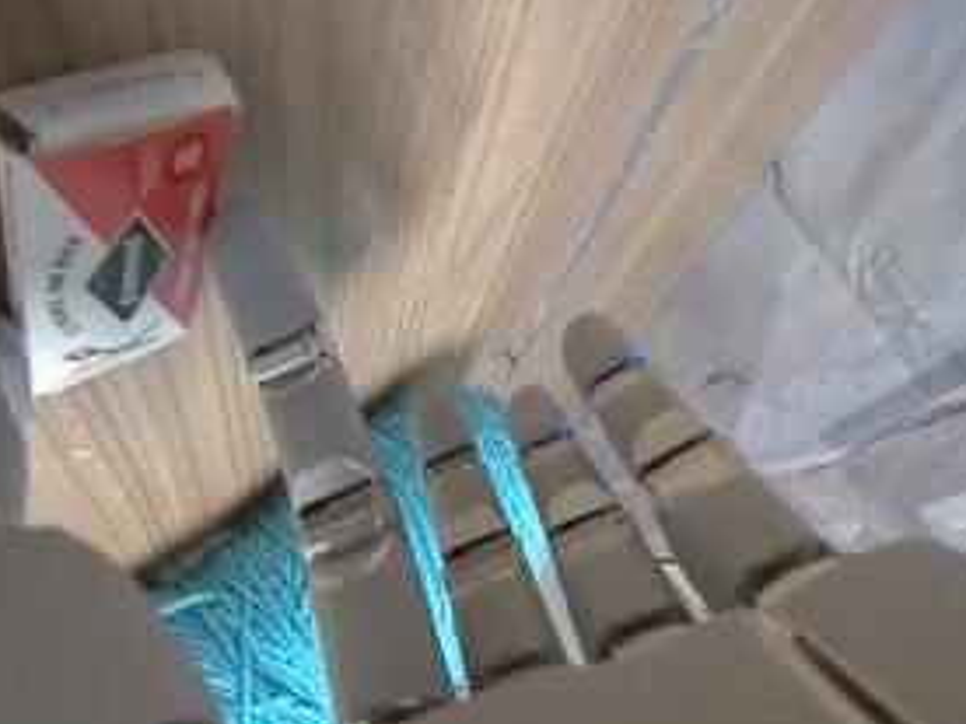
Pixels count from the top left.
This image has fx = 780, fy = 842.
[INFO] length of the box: 4.8 cm.
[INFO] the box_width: 3.4 cm.
